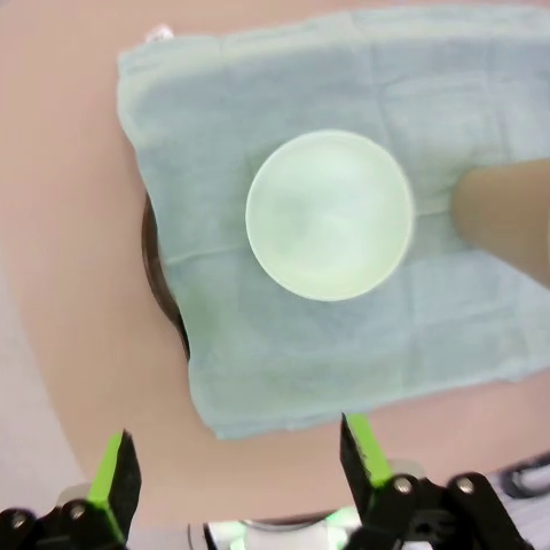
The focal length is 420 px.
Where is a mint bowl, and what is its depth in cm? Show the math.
Pixel: (330, 213)
Endpoints: (320, 130), (339, 300)
Size in pixels = √((339 - 320)² + (300 - 130)²) = 171 px
Physical size ≈ 12.7 cm
Distance from the camera = focal length · physical size / size in pixels = 420 · 12.7 / 171 = 31.2 cm
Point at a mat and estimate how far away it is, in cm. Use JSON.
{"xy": [351, 332], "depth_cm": 33.9}
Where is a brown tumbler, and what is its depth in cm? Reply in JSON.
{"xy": [534, 224], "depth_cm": 16.8}
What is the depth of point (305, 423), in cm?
37.2
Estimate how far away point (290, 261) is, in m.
0.314
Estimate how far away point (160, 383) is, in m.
0.369
